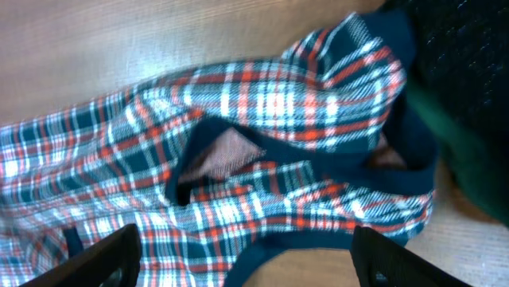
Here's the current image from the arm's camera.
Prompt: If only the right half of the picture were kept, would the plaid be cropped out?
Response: Yes

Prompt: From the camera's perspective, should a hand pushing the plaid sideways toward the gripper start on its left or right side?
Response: Left

